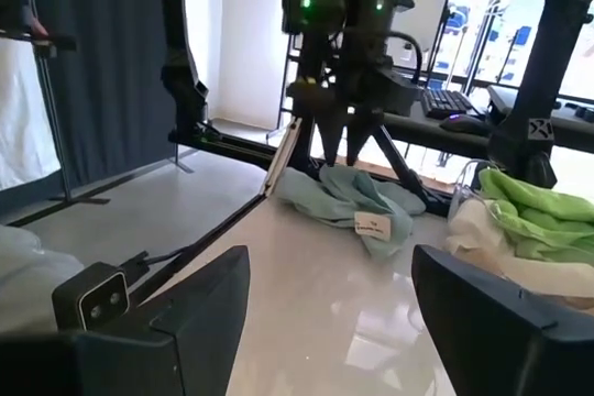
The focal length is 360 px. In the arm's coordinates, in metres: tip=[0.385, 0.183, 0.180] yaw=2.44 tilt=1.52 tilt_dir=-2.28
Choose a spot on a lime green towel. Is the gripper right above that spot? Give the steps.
Lime green towel: pixel (560, 229)
Where the gripper would land: below the image
Gap right in the image ≈ 0.315 m
Gap up in the image ≈ 0.283 m
Image right, in the arm's axes = (cos(yaw), sin(yaw)) = (cos(2.44), sin(2.44)) = (-0.764, 0.645)
Image up, in the arm's axes = (-sin(yaw), cos(yaw)) = (-0.645, -0.764)
Move = gap right × image right + gap up × image up = 0.315 × (-0.764, 0.645) + 0.283 × (-0.645, -0.764) = (-0.423, -0.013) m
Target = tip + move = (0.385, 0.183) + (-0.423, -0.013) = (-0.038, 0.170) m
Length of the move = √((-0.423)² + (-0.013)²) = 0.423 m
Lined up (within 0.02 m)? 0.423 ≥ 0.02, so no
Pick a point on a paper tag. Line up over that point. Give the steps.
Paper tag: pixel (372, 223)
Where the gripper would land: below the image
Gap right in the image ≈ 0.101 m
Gap up in the image ≈ 0.321 m
Image right, in the arm's axes = (cos(yaw), sin(yaw)) = (cos(2.44), sin(2.44)) = (-0.764, 0.645)
Image up, in the arm's axes = (-sin(yaw), cos(yaw)) = (-0.645, -0.764)
Move = gap right × image right + gap up × image up = 0.101 × (-0.764, 0.645) + 0.321 × (-0.645, -0.764) = (-0.284, -0.180) m
Target = tip + move = (0.385, 0.183) + (-0.284, -0.180) = (0.101, 0.003) m
Length of the move = √((-0.284)² + (-0.180)²) = 0.336 m
Lined up to begin with (within 0.02 m)? 0.336 ≥ 0.02, so no
